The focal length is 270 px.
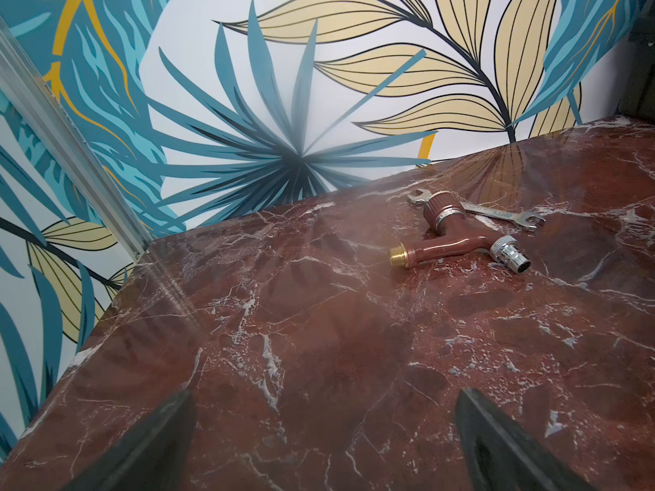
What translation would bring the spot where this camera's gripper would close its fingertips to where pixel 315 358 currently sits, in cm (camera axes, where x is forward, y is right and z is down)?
(13.2, -0.8, 3.7)

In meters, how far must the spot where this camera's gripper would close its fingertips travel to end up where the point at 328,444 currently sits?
0.11

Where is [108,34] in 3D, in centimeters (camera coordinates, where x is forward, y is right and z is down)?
(33.9, -27.5, -24.8)

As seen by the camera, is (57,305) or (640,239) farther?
(57,305)

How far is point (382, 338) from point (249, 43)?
0.38 m

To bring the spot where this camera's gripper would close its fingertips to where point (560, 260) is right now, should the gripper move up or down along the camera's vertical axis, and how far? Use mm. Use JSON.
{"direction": "up", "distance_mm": 38}

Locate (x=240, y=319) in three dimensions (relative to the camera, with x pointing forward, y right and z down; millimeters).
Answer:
(278, -88, 70)

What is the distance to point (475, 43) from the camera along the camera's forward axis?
39.0cm

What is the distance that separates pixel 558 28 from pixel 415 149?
0.775 feet

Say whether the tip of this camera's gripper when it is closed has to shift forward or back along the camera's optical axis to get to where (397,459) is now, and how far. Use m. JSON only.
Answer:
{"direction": "forward", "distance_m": 0.071}

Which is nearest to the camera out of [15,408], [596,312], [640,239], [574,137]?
[596,312]

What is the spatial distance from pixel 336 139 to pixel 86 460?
1.428 ft

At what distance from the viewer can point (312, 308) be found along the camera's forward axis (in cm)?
26.8

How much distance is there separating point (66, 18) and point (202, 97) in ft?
0.54

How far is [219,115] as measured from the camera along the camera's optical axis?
1.318 ft

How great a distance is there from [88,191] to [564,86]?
74.8 centimetres

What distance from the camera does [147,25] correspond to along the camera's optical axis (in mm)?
340

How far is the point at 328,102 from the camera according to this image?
40.8 cm

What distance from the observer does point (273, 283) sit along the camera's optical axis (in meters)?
0.31

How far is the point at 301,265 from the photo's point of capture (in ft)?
1.05

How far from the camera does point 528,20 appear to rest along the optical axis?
383mm

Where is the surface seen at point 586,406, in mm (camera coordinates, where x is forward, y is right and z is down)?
(166, 154, 90)

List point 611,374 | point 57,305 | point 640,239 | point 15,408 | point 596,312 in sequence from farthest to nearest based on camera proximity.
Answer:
point 57,305 > point 15,408 > point 640,239 > point 596,312 > point 611,374

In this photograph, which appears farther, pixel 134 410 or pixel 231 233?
pixel 231 233

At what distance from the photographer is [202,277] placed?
13.62 inches

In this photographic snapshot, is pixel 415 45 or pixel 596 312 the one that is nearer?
pixel 596 312

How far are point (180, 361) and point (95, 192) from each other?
0.32m
